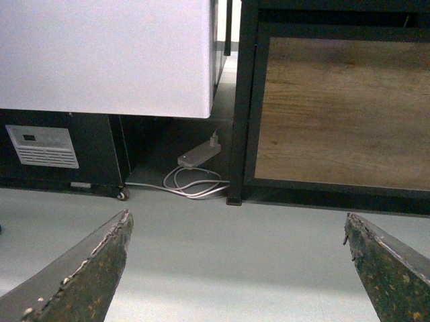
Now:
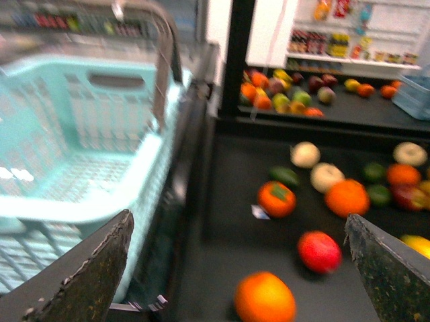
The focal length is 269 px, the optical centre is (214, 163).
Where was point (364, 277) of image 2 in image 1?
on the gripper
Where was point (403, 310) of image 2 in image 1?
on the gripper
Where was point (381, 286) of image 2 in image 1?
on the gripper
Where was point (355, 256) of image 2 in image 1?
on the gripper
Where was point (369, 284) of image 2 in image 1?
on the gripper
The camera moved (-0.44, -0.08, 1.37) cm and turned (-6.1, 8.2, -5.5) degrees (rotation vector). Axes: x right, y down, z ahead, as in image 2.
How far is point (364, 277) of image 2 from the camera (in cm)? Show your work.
Match in image 1: it moves with the camera, so can't triangulate
Depth ≈ 8.9 cm
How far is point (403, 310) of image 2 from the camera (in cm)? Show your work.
Match in image 1: it moves with the camera, so can't triangulate
Depth ≈ 7.3 cm
